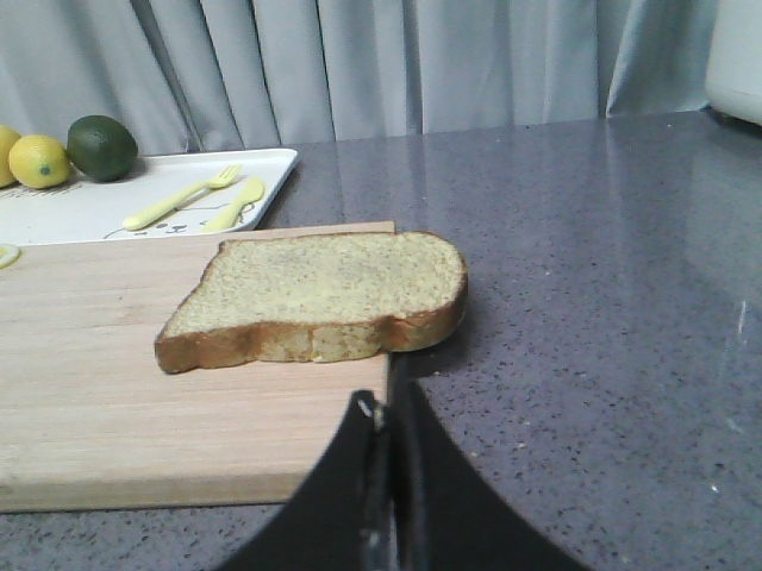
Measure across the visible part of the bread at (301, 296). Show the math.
True size ≈ 14.2 cm
Edges: (180, 305), (468, 284)
Size in the image = √((468 − 180)² + (305 − 284)²) = 289 px
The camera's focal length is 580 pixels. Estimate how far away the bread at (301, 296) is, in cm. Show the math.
Depth = focal length × true size ÷ size in the image = 580 × 14.2 ÷ 289 = 28.5 cm
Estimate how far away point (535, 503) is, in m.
0.202
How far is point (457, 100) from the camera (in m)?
0.733
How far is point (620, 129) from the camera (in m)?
0.675
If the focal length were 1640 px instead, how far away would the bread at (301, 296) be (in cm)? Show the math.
Depth = focal length × true size ÷ size in the image = 1640 × 14.2 ÷ 289 = 80.6 cm
